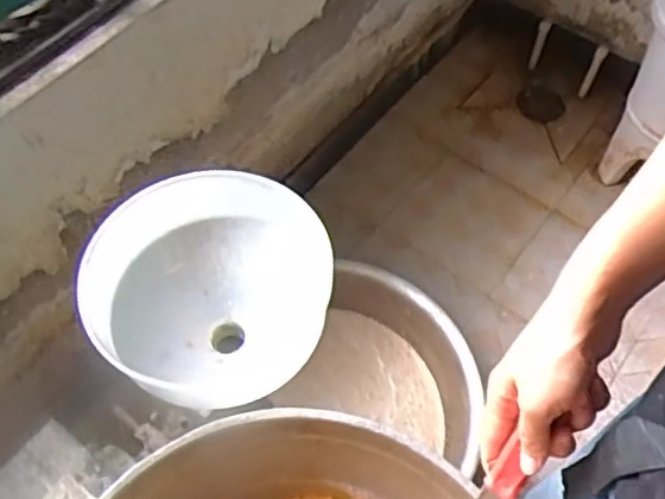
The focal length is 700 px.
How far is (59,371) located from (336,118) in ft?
2.635

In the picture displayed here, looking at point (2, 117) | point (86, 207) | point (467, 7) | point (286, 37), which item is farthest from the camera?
point (467, 7)

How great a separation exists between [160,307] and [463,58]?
4.095 ft

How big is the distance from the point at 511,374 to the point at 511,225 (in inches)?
47.09

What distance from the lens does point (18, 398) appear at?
44.48 inches

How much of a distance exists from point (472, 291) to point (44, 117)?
0.943 metres

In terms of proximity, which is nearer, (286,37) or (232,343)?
(232,343)

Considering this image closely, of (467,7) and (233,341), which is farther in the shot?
(467,7)

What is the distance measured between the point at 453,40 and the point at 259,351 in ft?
4.089

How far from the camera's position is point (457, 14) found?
177.3 cm

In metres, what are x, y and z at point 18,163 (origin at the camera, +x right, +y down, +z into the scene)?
(-0.405, -0.111, 0.903)

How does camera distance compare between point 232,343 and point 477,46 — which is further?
point 477,46

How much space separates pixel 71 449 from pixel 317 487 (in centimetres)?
29.8

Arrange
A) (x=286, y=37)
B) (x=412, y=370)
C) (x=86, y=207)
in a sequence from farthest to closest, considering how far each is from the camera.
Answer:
(x=412, y=370) > (x=286, y=37) > (x=86, y=207)

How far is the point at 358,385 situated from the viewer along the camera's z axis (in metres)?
1.362

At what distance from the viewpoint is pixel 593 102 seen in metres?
1.777

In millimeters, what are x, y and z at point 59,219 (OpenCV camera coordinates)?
(-390, -43, 1003)

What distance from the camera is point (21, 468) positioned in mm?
765

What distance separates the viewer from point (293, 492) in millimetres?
658

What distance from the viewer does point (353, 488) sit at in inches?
25.71

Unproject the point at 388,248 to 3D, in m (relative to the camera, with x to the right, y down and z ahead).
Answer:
(0.124, -0.001, 1.535)

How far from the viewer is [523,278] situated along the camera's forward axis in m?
1.546

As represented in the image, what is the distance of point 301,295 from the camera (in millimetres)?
786
